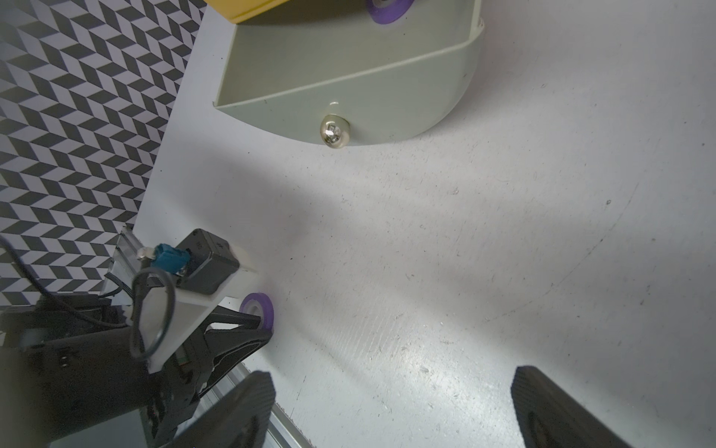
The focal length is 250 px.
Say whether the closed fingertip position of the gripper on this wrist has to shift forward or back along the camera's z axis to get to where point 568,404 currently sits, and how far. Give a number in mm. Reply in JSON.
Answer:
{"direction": "back", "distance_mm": 25}

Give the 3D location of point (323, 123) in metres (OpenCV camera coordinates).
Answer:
(-0.033, -0.072, 0.177)

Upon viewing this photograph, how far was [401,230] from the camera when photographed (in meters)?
0.21

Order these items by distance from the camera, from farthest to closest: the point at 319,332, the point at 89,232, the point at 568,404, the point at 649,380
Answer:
the point at 89,232, the point at 319,332, the point at 649,380, the point at 568,404

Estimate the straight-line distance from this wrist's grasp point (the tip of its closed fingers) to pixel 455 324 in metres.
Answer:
0.10

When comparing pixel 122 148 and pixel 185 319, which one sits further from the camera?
pixel 122 148

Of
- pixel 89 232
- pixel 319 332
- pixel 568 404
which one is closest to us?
pixel 568 404

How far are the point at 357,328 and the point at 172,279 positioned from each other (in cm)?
14.0

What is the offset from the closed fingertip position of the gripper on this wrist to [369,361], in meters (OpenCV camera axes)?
(-0.005, 0.049, 0.112)

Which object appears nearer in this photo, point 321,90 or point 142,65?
point 321,90

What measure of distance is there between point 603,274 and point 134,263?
681 millimetres

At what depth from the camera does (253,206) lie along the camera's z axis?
307mm

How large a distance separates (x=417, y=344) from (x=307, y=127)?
7.02 inches

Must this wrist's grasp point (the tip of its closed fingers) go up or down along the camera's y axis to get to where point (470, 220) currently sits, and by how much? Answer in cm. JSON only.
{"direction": "up", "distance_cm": 5.9}

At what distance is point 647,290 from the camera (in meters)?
0.14

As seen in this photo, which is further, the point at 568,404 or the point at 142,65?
the point at 142,65

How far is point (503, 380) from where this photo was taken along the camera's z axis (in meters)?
0.16

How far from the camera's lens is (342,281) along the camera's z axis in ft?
0.75

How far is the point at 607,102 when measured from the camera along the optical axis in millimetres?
158

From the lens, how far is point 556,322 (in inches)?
6.00

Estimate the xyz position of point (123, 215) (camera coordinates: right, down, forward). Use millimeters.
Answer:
(-534, -34, 540)

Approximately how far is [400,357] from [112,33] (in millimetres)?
702

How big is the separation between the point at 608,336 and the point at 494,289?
6.1 cm

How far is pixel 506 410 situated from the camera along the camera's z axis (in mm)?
157

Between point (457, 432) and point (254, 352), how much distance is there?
208 mm

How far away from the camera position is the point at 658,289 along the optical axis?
5.29 inches

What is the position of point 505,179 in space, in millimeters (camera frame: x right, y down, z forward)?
(96, -35, 178)
